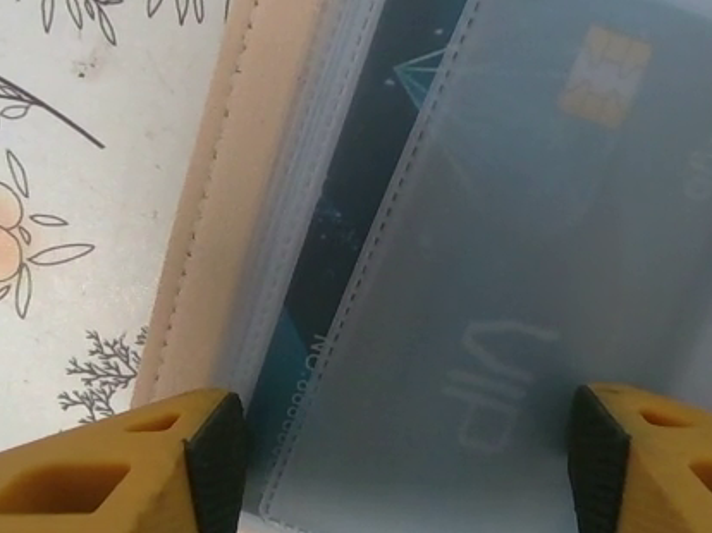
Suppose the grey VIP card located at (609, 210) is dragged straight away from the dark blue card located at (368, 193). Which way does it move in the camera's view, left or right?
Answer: Right
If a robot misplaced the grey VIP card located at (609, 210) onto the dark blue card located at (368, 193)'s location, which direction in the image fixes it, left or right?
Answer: Right
